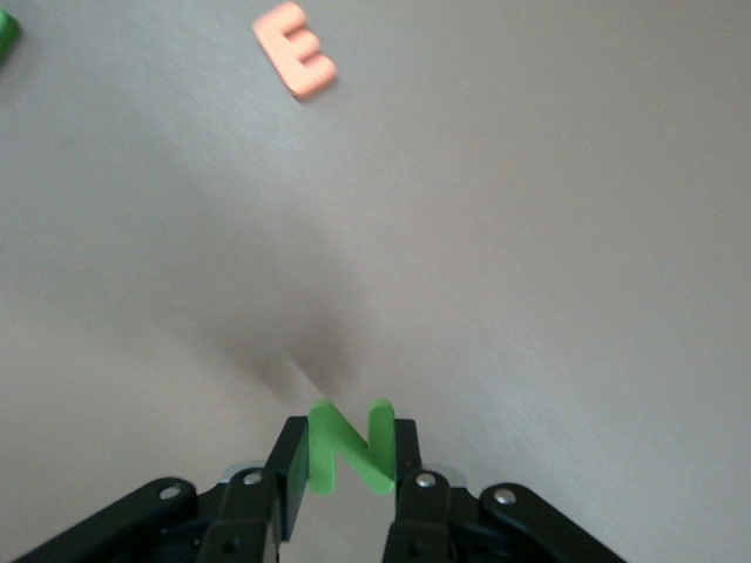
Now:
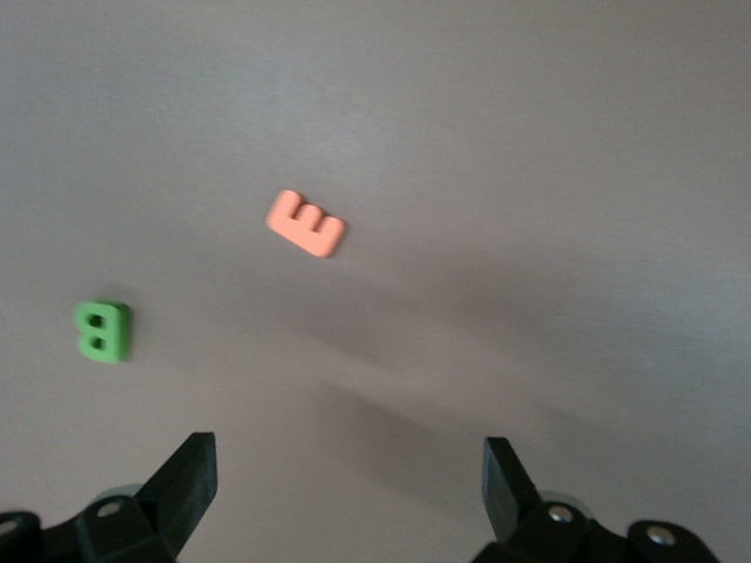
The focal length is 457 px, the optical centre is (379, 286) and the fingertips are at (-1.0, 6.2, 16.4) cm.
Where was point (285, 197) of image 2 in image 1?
[287, 11]
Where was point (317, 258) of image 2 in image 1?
[289, 93]
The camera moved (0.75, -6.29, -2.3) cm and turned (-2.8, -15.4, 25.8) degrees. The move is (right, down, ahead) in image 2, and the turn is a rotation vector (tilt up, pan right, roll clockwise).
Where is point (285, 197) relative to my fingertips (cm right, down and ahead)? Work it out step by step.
Same point in image 1: (287, 11)
Lens distortion: small
Without the rotation = (287, 11) rotated by (2.8, 15.4, -25.8) degrees = (294, 35)
Parallax in y = 35 - 197 = -162 px
Pixels from centre = 35 - 286 = -251 px
Depth = (focal length * move down - pixels from centre * move ahead) / parallax = (457 * (-6.29) - (-251) * (-2.3)) / (-162) = (-2874.53 - 577.3) / (-162) = -3451.83 / (-162) = 21.3 cm
Right of the camera = (x - centre x) * depth / focal length = (285 - 379) * 21.3 / 457 = -4.4 cm
Down from the camera = (y - centre y) * depth / focal length = (197 - 286) * 21.3 / 457 = -4.1 cm
Offset = (right, down, depth) - fingertips = (-4.4, -4.1, 21.3) - (-1.0, 6.2, 16.4) = (-3.4, -10.3, 4.9) cm
Between the fingers? no
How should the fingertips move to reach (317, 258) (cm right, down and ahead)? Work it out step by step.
Same point in image 1: (289, 93)
Lens distortion: small
Without the rotation = (289, 93) rotated by (2.8, 15.4, -25.8) degrees = (330, 106)
Parallax in y = 106 - 258 = -152 px
Pixels from centre = 106 - 286 = -180 px
Depth = (focal length * move down - pixels from centre * move ahead) / parallax = (457 * (-6.29) - (-180) * (-2.3)) / (-152) = (-2874.53 - 414) / (-152) = -3288.53 / (-152) = 21.6 cm
Right of the camera = (x - centre x) * depth / focal length = (317 - 379) * 21.6 / 457 = -2.9 cm
Down from the camera = (y - centre y) * depth / focal length = (258 - 286) * 21.6 / 457 = -1.3 cm
Offset = (right, down, depth) - fingertips = (-2.9, -1.3, 21.6) - (-1.0, 6.2, 16.4) = (-1.9, -7.5, 5.2) cm
Between the fingers? no
